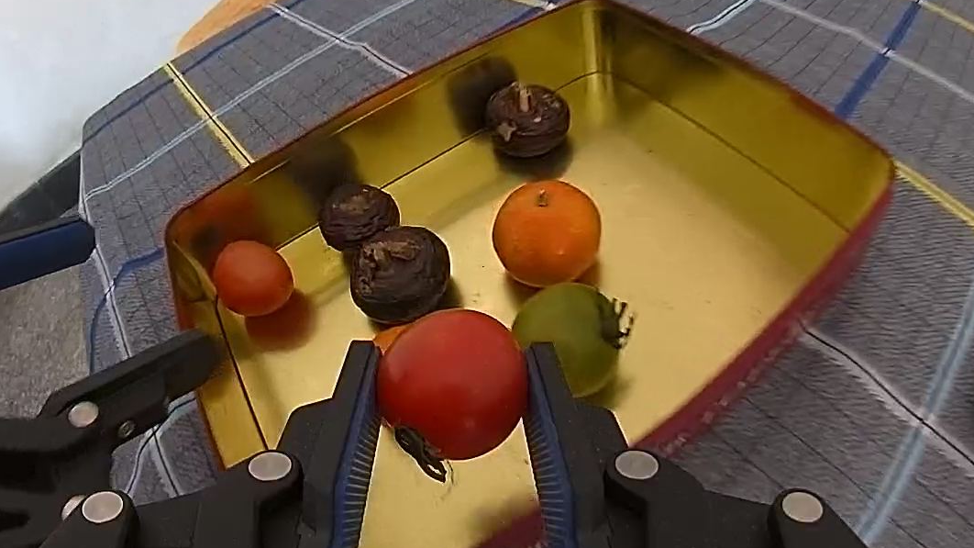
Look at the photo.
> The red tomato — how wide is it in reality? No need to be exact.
From the image, the width of the red tomato is estimated at 29 mm.
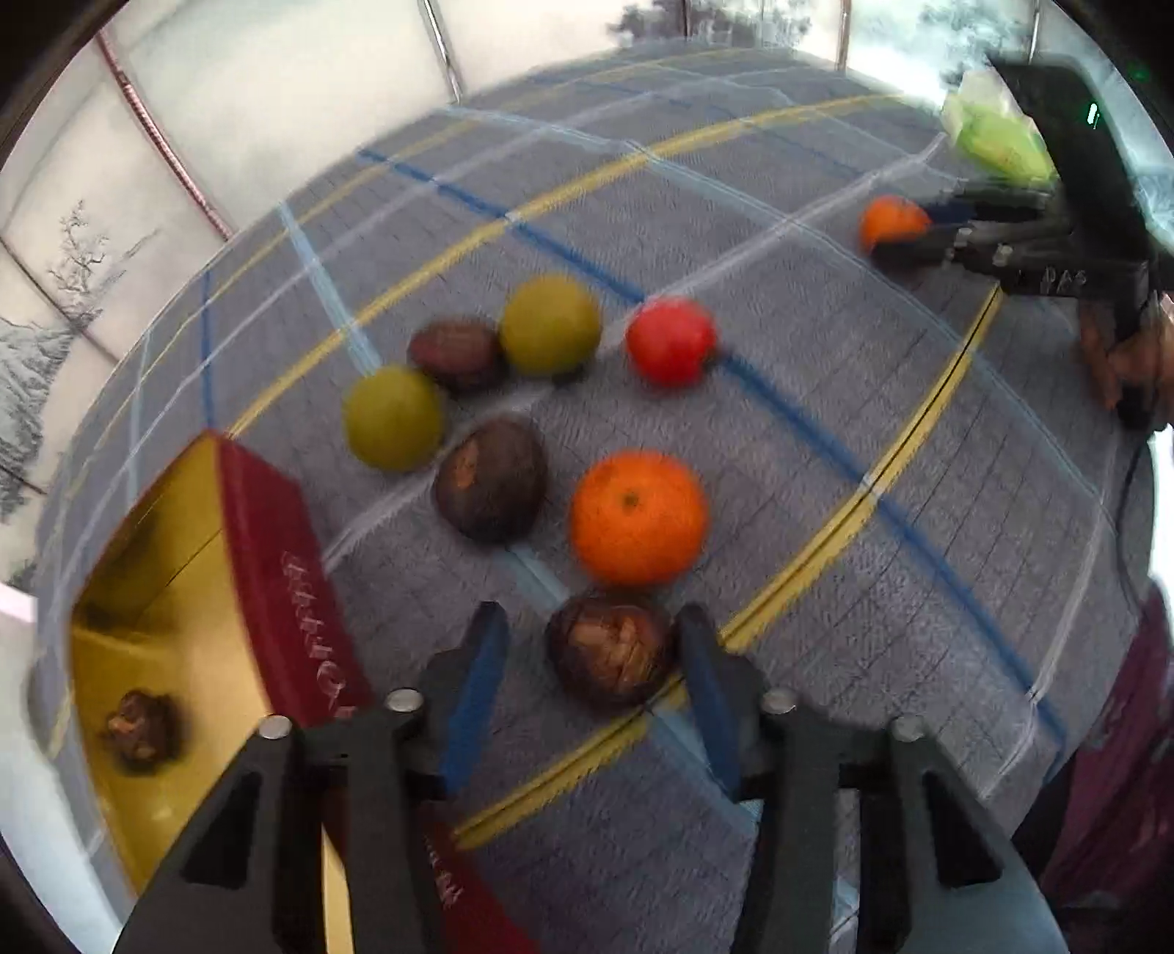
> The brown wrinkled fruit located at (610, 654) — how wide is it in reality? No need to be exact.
From the image, the width of the brown wrinkled fruit located at (610, 654) is estimated at 34 mm.
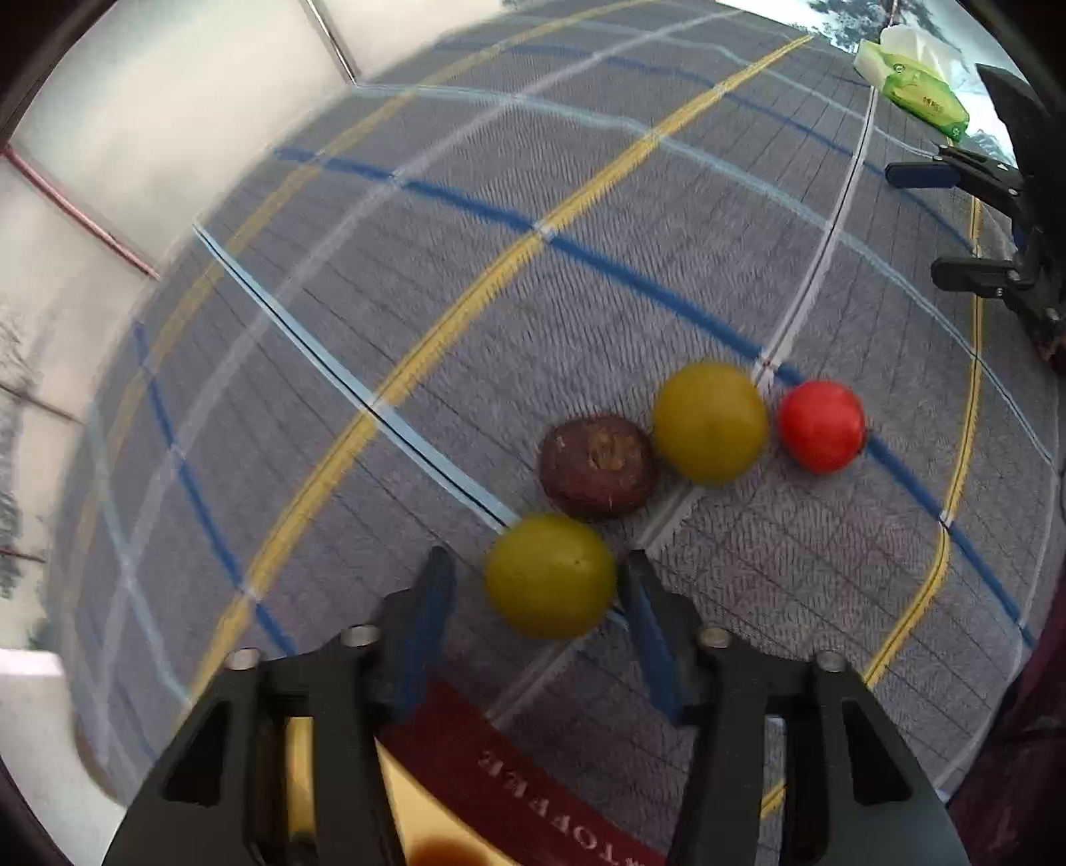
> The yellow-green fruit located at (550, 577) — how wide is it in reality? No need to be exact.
From the image, the width of the yellow-green fruit located at (550, 577) is estimated at 34 mm.
